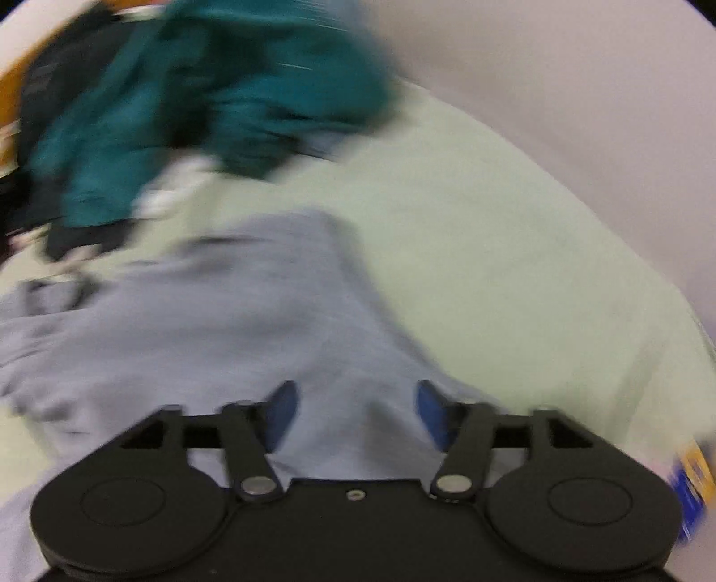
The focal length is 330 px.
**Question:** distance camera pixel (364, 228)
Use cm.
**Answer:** About 32.5 centimetres.

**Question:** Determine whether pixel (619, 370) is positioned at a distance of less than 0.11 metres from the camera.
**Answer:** No

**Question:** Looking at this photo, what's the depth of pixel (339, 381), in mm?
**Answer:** The camera is 253 millimetres from pixel (339, 381).

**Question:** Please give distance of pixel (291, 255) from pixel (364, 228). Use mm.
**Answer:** Roughly 76 millimetres in a straight line.

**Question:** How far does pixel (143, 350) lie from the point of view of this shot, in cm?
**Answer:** 24.3 centimetres or so.

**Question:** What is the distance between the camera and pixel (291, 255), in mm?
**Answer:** Maybe 315 millimetres.

